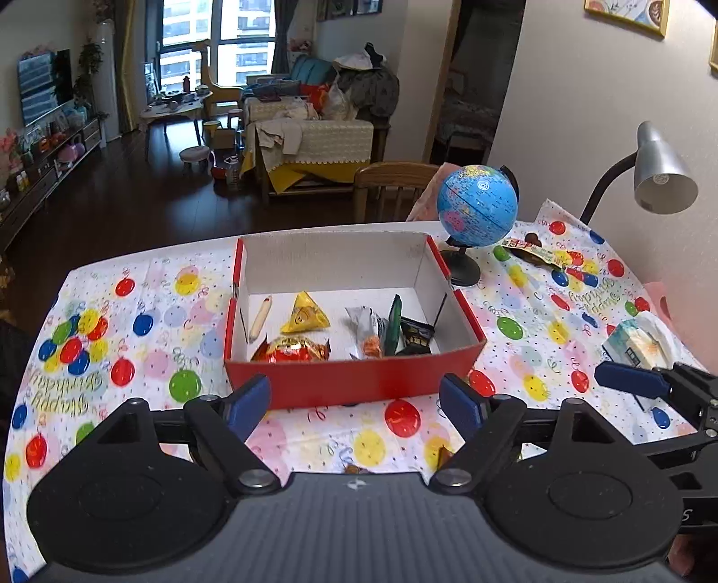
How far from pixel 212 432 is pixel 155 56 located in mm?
5355

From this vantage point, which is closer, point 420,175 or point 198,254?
point 198,254

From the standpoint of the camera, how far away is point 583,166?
0.806 metres

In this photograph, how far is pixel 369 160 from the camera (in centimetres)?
204.2

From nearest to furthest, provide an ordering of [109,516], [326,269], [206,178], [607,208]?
[109,516] → [326,269] → [607,208] → [206,178]

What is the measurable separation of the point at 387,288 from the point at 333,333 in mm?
134

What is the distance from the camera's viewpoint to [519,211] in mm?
1131

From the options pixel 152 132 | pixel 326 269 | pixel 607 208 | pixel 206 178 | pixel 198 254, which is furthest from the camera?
pixel 152 132

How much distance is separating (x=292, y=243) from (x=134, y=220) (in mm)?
2172

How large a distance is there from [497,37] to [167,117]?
4.240 metres

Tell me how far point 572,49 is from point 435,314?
1.016m

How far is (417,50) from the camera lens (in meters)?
1.673

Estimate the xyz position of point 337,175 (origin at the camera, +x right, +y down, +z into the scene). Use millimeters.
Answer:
(-117, -796, 2079)

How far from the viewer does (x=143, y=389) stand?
36.8 centimetres

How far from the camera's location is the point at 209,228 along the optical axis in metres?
1.972

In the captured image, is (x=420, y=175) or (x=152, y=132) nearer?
(x=420, y=175)

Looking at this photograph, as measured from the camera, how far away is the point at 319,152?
1.911 meters

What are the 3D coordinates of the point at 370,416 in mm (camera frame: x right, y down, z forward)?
(18, 144, 392)

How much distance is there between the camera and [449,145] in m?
3.189

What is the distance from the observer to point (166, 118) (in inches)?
105.00

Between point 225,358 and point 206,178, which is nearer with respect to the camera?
point 225,358

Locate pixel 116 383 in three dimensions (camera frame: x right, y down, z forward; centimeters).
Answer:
(-32.8, 11.7, 36.4)

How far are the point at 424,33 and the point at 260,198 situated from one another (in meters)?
1.612
